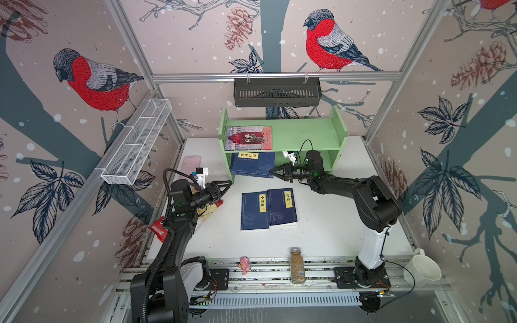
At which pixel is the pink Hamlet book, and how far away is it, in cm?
(238, 137), 84.1 cm
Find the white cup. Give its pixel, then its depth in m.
(418, 272), 0.661 m
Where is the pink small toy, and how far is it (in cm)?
(244, 264), 75.9 cm
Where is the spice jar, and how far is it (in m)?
(297, 267), 0.727 m
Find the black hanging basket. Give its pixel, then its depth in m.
(256, 94), 1.072 m
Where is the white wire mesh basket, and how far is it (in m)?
(122, 168), 0.706 m
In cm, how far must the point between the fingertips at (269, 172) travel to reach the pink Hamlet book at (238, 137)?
20.3
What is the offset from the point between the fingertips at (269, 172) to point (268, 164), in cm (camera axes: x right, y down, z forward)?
-0.3, -3.5, 1.6
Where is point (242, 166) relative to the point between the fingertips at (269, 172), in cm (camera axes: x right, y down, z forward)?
-12.2, -2.5, 1.9
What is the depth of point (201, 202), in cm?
69.7
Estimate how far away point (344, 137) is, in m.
0.765
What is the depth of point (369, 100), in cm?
107.3
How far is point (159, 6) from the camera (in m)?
0.749
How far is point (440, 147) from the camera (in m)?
0.724
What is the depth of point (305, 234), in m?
0.862
